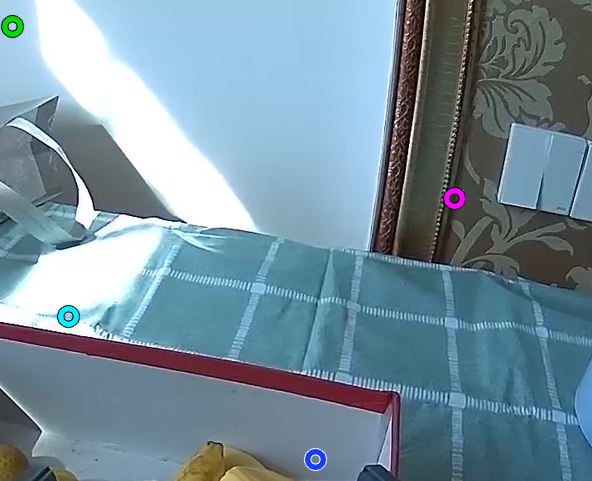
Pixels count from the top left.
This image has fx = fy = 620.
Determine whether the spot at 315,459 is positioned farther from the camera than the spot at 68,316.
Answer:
no
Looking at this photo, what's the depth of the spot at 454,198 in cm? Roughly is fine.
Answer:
67
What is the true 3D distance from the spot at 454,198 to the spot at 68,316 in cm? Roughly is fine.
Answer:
42
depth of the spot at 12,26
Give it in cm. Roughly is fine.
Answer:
73
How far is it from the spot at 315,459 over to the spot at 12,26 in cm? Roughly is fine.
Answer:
69
